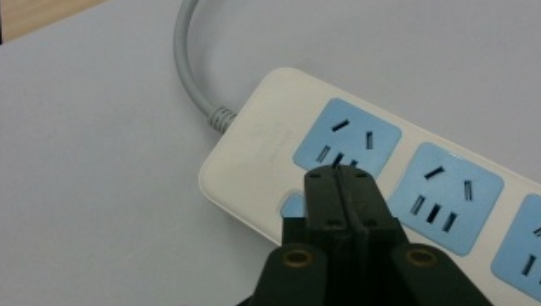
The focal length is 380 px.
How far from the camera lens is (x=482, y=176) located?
135mm

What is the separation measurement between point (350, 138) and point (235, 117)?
5.7 centimetres

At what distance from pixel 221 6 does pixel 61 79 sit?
107mm

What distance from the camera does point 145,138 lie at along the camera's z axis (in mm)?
214

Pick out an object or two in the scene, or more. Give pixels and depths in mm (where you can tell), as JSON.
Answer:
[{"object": "small blue button", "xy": [289, 204], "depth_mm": 150}, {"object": "cable", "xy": [183, 61]}, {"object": "strip", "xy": [458, 197], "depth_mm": 134}]

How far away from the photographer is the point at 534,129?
0.542 feet

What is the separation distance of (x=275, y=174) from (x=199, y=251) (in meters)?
0.059

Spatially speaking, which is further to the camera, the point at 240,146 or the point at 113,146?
the point at 113,146

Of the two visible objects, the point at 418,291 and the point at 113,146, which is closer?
the point at 418,291

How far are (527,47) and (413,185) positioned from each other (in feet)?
0.350

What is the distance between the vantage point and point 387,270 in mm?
72

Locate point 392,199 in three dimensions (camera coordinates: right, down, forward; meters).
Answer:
(0.047, 0.018, 0.140)

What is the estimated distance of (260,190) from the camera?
0.510 ft

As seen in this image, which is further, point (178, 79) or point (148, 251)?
point (178, 79)

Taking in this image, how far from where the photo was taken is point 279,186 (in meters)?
0.154

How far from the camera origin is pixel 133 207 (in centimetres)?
20.0

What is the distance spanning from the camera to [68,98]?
237mm

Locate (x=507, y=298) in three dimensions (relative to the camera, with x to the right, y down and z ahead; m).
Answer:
(0.080, 0.049, 0.119)
